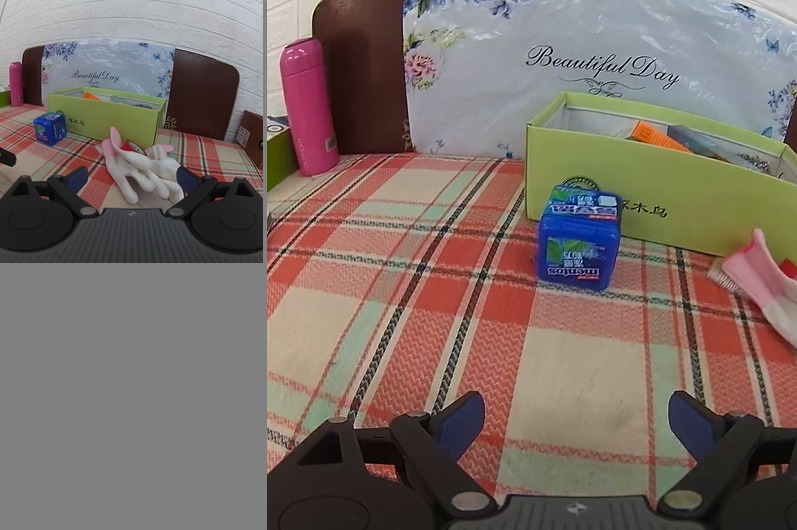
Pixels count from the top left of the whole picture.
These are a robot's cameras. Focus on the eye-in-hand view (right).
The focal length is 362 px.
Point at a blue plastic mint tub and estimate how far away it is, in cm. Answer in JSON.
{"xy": [578, 236], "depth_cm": 22.9}
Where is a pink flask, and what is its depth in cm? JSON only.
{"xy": [309, 107], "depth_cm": 31.1}
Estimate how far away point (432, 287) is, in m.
0.248
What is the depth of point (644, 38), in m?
0.308
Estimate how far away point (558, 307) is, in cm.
24.9
